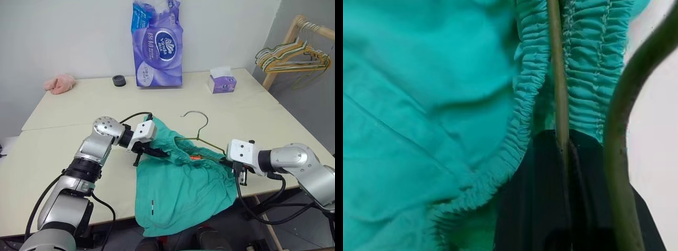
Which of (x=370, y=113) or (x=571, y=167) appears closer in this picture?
(x=571, y=167)

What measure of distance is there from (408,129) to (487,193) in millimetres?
51

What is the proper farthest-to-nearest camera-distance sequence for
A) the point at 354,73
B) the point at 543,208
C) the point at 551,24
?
the point at 354,73
the point at 551,24
the point at 543,208

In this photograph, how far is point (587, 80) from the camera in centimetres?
9.7

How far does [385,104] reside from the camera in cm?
12.7

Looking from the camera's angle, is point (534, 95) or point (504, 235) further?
point (534, 95)

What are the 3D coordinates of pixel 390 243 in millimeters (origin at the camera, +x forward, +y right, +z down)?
(107, -42, 41)

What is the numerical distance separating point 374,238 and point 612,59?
104 millimetres

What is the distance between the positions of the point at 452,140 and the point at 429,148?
0.033 ft

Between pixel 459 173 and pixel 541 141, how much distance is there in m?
0.054

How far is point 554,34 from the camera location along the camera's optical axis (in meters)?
0.095

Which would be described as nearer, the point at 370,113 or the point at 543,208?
the point at 543,208

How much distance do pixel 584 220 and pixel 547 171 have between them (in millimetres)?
14

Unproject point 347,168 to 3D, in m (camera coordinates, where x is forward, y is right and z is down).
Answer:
(0.124, -0.066, 0.017)

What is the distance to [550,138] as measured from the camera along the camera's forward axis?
0.263 ft

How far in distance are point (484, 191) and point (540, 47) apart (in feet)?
0.172

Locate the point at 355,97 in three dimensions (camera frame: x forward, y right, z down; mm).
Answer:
(126, -65, -12)

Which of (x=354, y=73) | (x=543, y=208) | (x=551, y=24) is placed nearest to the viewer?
(x=543, y=208)

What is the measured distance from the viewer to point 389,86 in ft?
0.423

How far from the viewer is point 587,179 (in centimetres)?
6.6

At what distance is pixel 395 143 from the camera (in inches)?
4.95

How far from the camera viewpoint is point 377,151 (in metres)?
0.125

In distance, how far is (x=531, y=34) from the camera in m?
0.103
